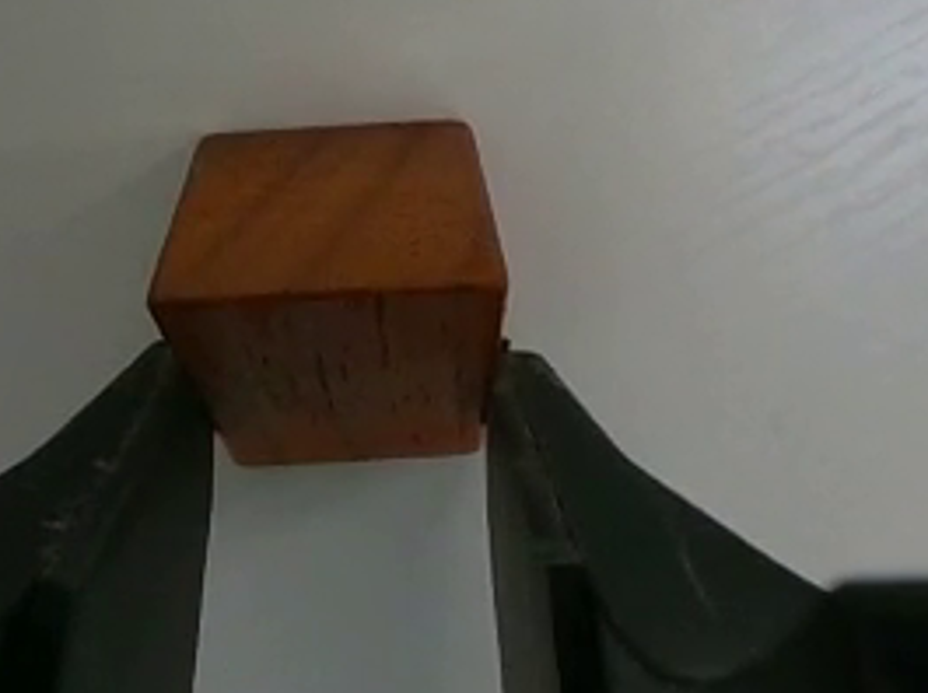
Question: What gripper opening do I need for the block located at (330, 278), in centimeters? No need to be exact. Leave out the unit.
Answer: 3

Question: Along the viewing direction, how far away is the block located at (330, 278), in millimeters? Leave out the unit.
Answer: 122

